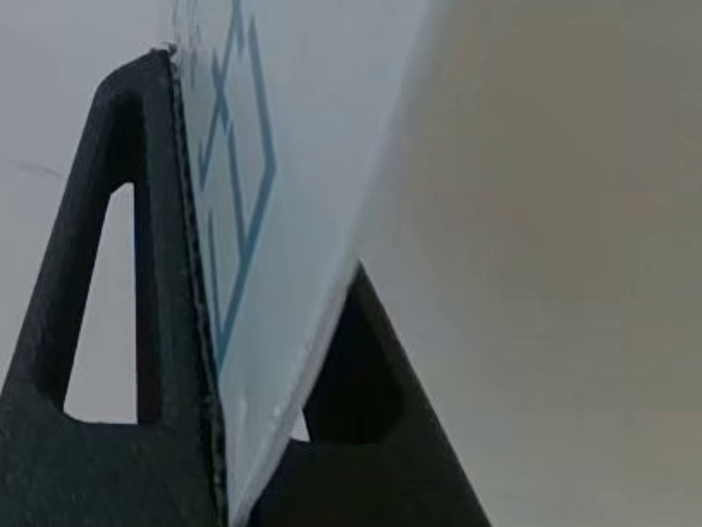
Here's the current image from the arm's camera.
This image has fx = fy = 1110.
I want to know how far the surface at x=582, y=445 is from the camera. about 132 mm
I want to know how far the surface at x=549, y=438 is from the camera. about 135 mm
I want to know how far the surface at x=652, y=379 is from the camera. about 122 mm
